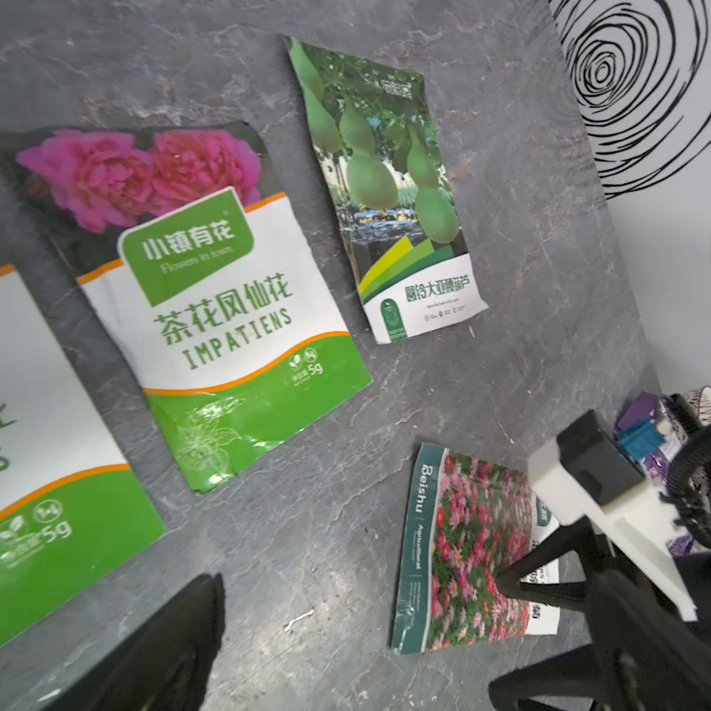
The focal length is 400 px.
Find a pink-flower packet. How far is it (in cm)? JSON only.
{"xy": [220, 290], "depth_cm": 18.5}
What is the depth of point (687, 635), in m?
0.07
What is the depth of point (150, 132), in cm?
17.8
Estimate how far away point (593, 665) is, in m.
0.18
